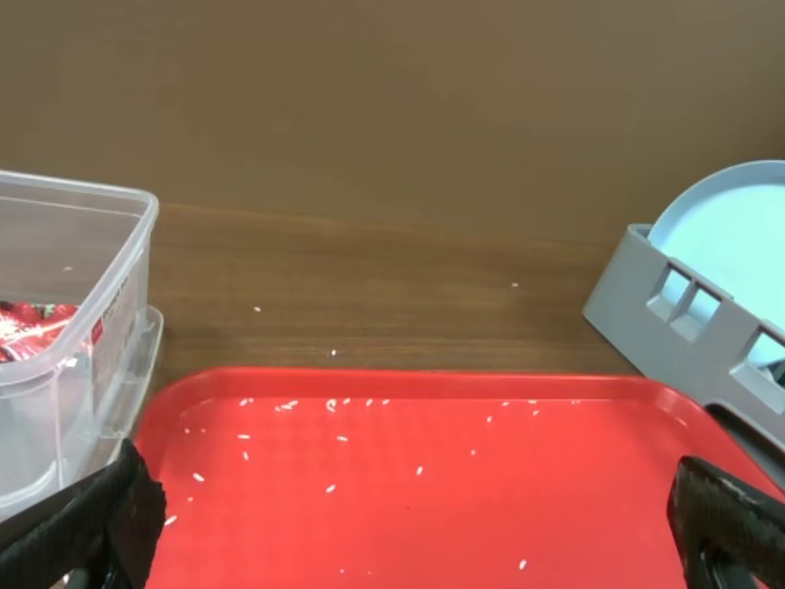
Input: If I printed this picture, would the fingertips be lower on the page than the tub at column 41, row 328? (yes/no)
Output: Yes.
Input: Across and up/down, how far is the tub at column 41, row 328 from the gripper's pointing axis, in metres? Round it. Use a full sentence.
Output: Aligning the claw with the tub at column 41, row 328 in the gripper's frame takes 0.25 metres left and 0.10 metres down.
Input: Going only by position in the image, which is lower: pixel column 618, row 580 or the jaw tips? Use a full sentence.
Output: Pixel column 618, row 580 is lower in the image.
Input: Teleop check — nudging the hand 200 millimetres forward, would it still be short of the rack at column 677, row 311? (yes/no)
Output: Yes.
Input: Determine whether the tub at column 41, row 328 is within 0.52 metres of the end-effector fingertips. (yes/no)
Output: Yes.
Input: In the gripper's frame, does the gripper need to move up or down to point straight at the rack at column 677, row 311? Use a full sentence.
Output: In the gripper's own frame, pointing straight at the rack at column 677, row 311 requires the gripper to move down.
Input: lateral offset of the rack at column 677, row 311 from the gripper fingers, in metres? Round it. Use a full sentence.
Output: To be in line with the rack at column 677, row 311, the fingertips should slide 0.22 metres right.
